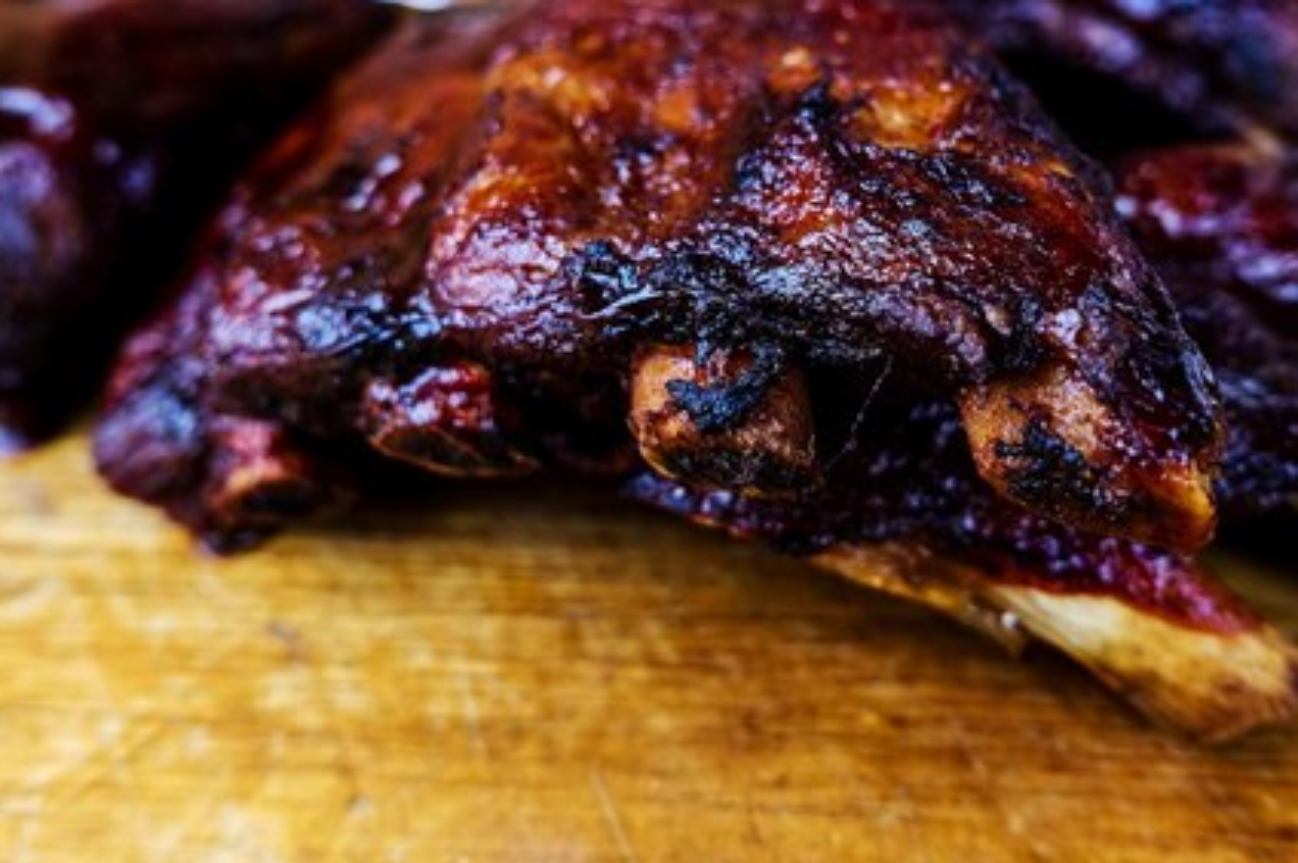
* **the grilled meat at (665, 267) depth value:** 19.6 cm
